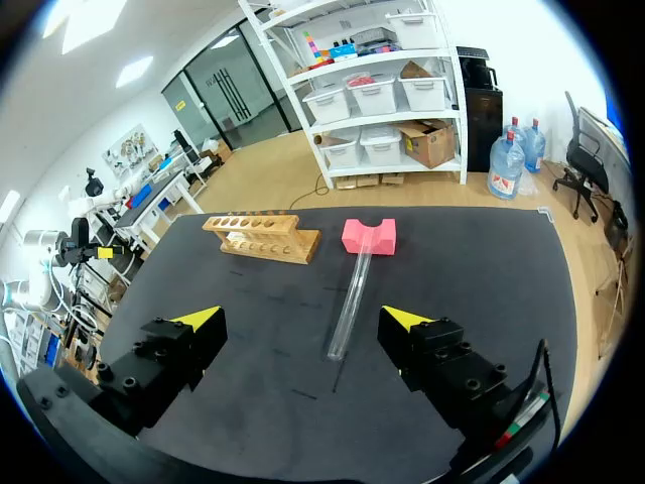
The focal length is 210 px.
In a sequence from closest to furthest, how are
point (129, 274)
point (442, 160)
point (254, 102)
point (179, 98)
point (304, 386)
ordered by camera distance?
point (304, 386)
point (442, 160)
point (129, 274)
point (254, 102)
point (179, 98)

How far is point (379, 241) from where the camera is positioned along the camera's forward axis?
0.305 meters

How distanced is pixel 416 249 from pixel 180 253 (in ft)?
2.022

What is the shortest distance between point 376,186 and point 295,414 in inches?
65.21

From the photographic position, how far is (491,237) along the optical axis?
0.254 m

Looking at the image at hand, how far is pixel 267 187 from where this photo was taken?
2310 mm

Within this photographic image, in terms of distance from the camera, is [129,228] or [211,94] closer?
[129,228]

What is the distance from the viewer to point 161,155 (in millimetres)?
3600

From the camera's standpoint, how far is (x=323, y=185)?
75.55 inches

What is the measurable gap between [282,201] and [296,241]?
169.2 centimetres

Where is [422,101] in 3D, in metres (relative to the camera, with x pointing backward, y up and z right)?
(-0.973, 0.814, 0.694)

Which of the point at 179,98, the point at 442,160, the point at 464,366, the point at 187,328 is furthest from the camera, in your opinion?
the point at 179,98

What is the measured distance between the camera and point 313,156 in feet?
7.863

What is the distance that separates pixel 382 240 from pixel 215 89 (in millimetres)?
4312

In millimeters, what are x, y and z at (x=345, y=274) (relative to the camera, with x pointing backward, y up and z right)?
(-327, -62, 57)

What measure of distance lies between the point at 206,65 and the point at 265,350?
14.662 ft

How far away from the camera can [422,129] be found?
1.171 meters

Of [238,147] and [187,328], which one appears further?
[238,147]

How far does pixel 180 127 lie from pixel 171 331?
568.2 cm

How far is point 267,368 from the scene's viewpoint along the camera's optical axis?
0.261 metres

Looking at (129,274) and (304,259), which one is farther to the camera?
(129,274)

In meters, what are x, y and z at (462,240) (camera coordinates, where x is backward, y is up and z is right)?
(-0.278, -0.009, 0.246)

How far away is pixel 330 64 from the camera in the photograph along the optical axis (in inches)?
41.60
